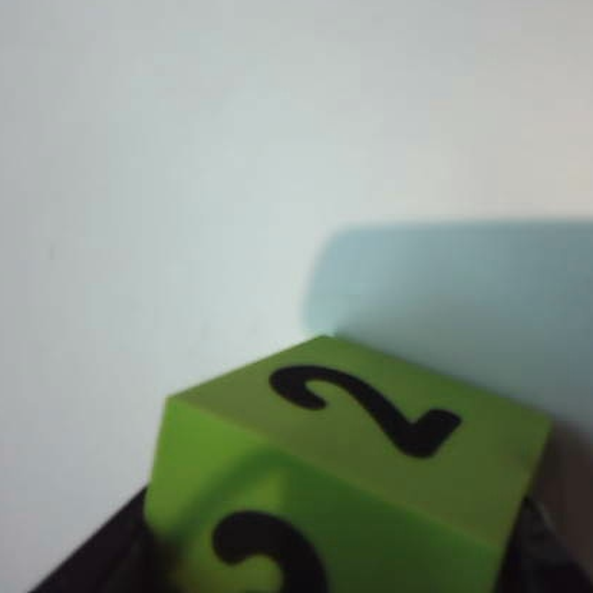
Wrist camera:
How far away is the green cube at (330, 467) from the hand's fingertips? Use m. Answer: The green cube at (330, 467) is 0.020 m away.
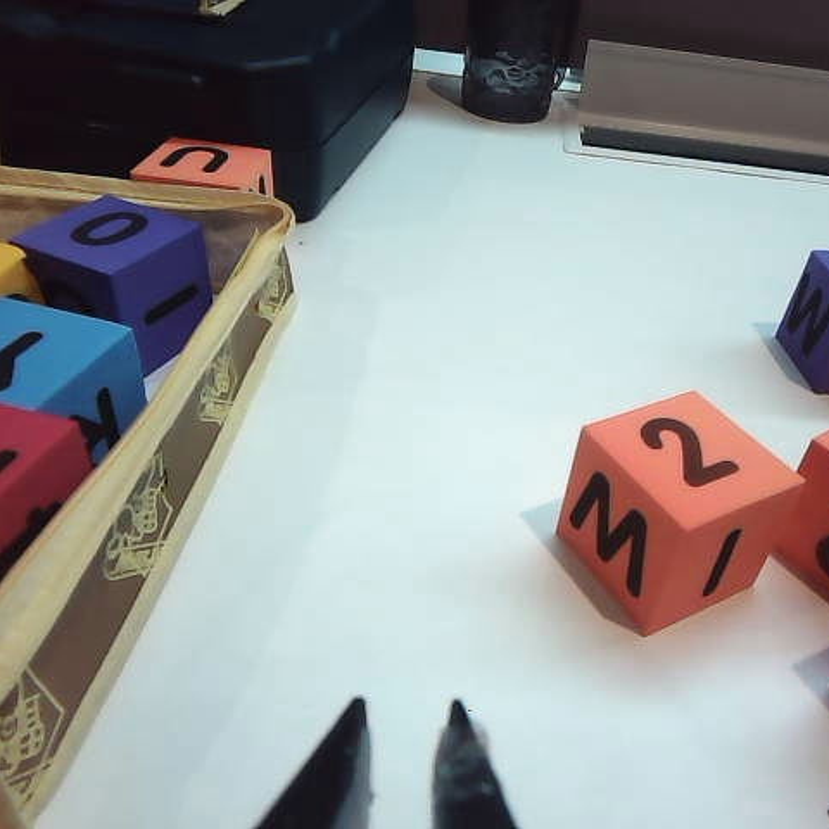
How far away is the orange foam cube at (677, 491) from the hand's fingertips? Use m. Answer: The orange foam cube at (677, 491) is 0.154 m away.
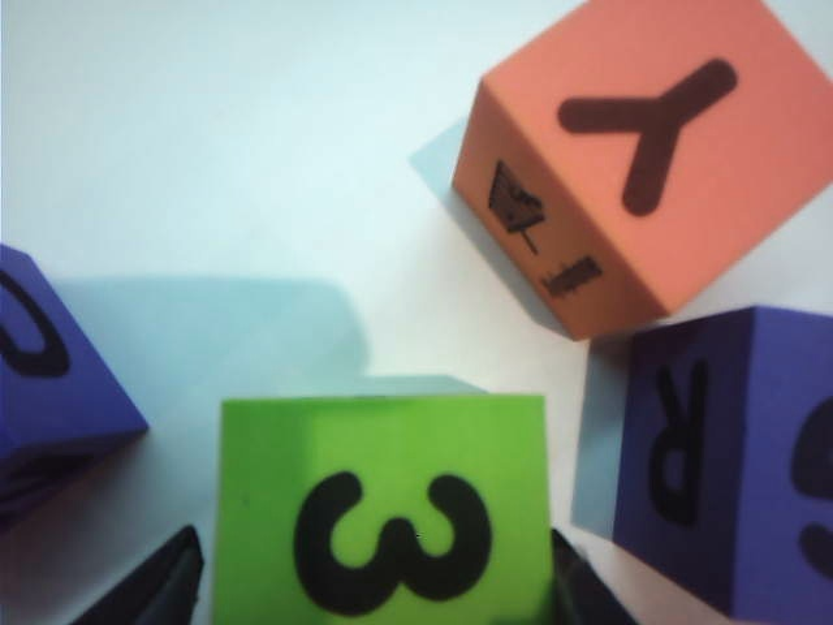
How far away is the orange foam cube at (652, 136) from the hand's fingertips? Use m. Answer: The orange foam cube at (652, 136) is 0.082 m away.
